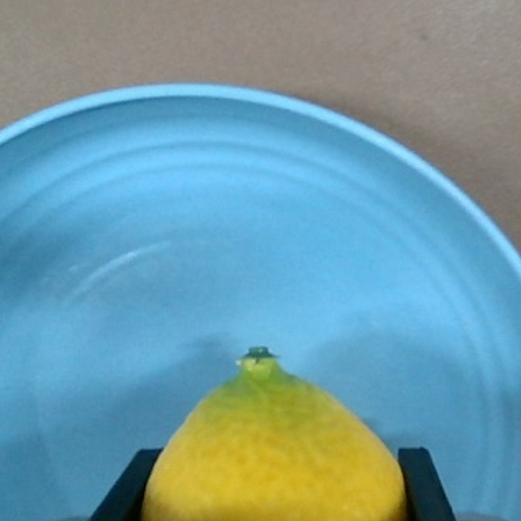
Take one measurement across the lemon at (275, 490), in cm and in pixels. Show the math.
True size ≈ 5.4 cm
Opposite edges: (146, 490), (403, 490)
Size in pixels = 403 − 146 = 257 px
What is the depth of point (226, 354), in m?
0.18
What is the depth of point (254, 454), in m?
0.13
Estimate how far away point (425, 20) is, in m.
0.17
